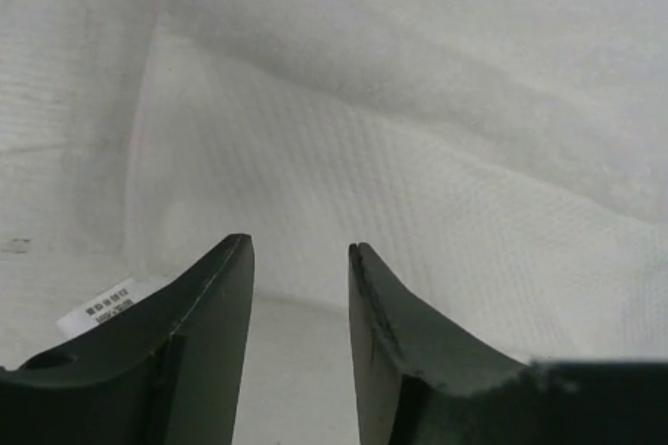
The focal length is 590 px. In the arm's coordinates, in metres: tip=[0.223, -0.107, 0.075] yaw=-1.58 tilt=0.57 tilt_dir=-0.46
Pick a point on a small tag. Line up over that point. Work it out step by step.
Small tag: at (104, 300)
Going straight down, the gripper lands at: (255, 167)
Error right in the image ~ -0.057 m
Error up in the image ~ -0.048 m
Image right, in the arm's axes = (cos(yaw), sin(yaw)) = (cos(-1.58), sin(-1.58)) = (-0.009, -1.000)
Image up, in the arm's axes = (-sin(yaw), cos(yaw)) = (1.000, -0.009)
Move = error right * image right + error up * image up = -0.057 * (-0.009, -1.000) + (-0.048) * (1.000, -0.009) = (-0.047, 0.057) m
Target = tip + move = (0.223, -0.107) + (-0.047, 0.057) = (0.176, -0.050) m
Length of the move = sqrt((-0.047)**2 + 0.057**2) = 0.074 m
Lined up already (within 0.02 m)? 0.074 >= 0.02, so no
